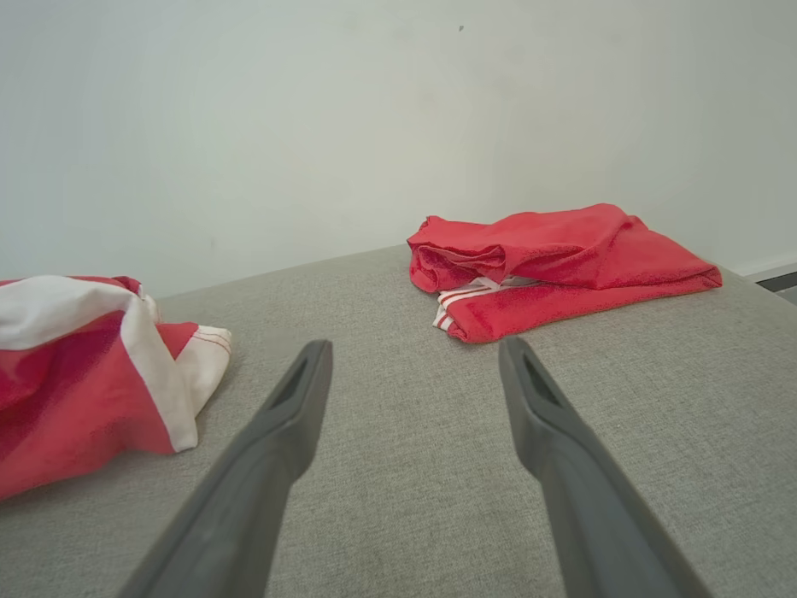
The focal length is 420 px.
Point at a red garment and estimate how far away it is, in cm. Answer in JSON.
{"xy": [549, 267], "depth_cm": 28.6}
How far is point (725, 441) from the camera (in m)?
0.200
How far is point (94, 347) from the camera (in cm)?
21.4
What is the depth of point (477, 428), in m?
0.224
